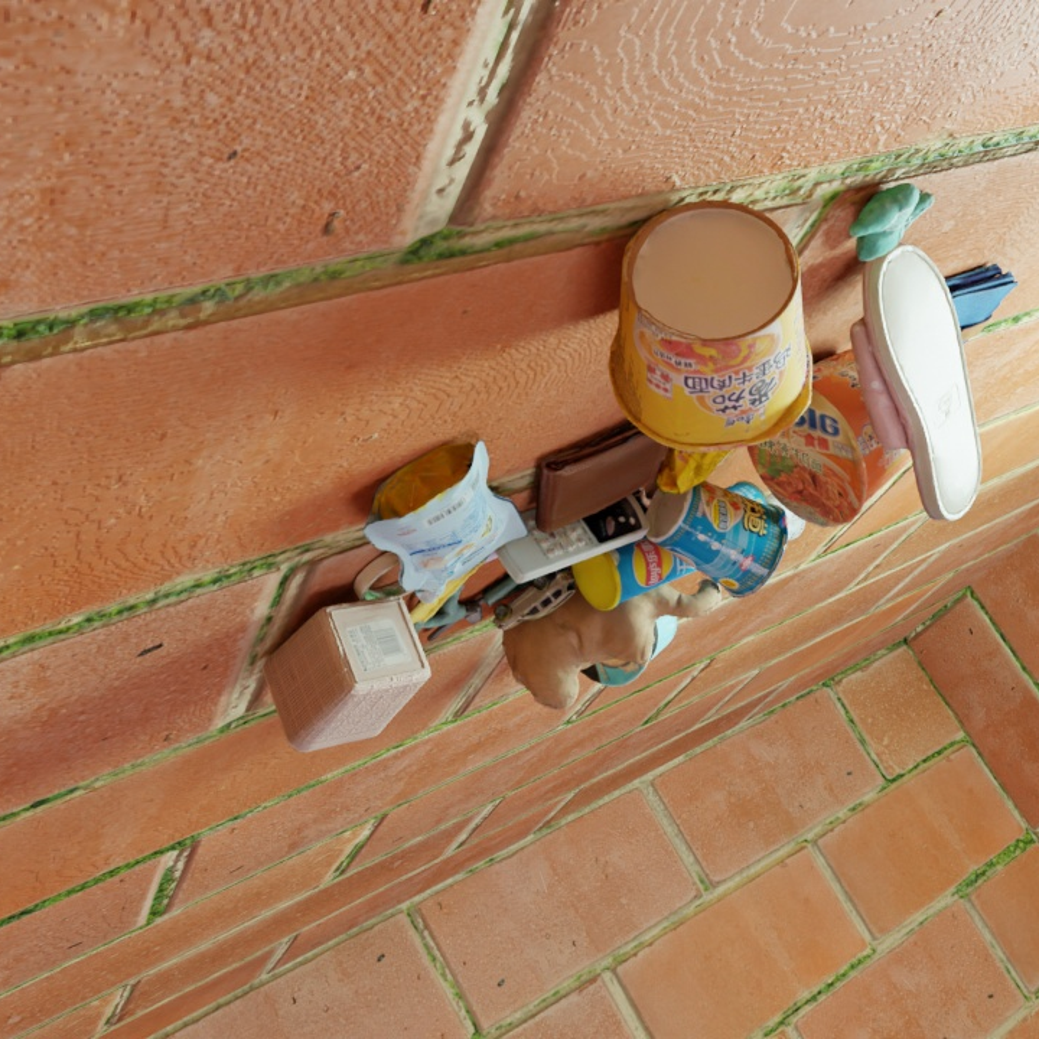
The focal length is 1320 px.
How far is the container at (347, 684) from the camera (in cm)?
109.0
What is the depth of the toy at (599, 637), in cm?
133.6
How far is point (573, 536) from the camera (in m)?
1.161
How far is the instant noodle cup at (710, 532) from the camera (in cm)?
124.3
